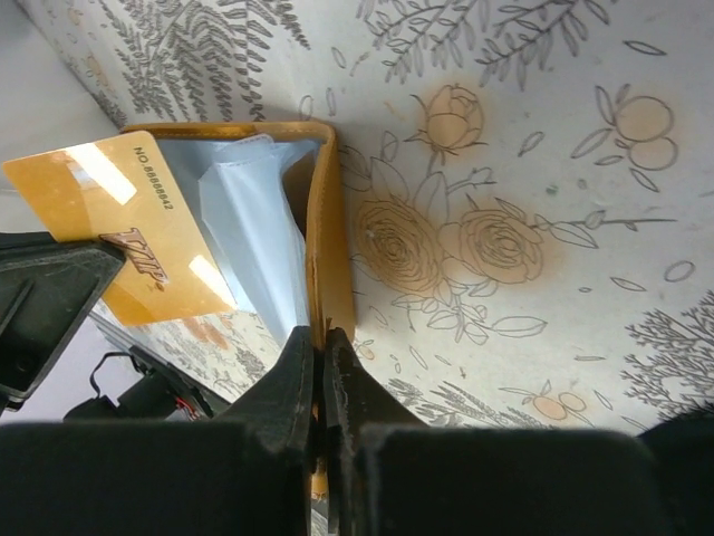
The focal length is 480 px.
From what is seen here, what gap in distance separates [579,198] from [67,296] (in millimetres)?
181

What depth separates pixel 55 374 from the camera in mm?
798

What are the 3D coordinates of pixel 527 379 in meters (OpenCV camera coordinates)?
(0.059, 0.039, 0.172)

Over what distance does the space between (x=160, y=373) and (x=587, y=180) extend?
0.60m

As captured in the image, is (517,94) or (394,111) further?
(394,111)

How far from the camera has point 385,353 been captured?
0.23 m

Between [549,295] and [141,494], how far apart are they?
0.439ft

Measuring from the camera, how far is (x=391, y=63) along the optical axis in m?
0.13

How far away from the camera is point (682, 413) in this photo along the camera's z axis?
0.454ft

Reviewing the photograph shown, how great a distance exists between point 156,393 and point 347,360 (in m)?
0.57

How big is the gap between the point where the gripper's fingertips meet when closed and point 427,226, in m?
0.05

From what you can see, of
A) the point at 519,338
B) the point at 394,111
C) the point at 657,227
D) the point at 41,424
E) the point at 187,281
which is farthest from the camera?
the point at 187,281

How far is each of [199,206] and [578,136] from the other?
0.12 m

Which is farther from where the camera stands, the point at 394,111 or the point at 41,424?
the point at 394,111

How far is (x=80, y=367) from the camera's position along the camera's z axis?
82.7 centimetres

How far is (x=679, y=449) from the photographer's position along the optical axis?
5.41 inches

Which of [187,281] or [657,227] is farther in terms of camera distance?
[187,281]

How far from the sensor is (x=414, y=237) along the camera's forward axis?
0.545 feet

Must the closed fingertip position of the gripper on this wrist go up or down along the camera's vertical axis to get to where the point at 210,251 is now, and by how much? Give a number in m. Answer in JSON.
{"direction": "up", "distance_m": 0.026}

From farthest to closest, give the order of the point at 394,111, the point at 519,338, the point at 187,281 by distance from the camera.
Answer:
1. the point at 187,281
2. the point at 519,338
3. the point at 394,111

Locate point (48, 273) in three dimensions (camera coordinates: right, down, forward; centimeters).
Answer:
(-11.7, 0.2, 17.5)

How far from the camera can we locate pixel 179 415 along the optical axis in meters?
0.62

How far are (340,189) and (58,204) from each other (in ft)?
0.33

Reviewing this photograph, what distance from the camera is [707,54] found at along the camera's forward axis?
0.09 metres

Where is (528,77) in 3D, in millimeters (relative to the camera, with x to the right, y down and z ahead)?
(38, -43, 111)

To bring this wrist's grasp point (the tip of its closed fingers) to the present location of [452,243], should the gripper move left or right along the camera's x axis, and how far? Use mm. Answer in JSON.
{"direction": "right", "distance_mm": 41}

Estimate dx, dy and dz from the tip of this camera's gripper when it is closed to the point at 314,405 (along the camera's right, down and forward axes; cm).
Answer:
(0.3, 0.4, -6.6)
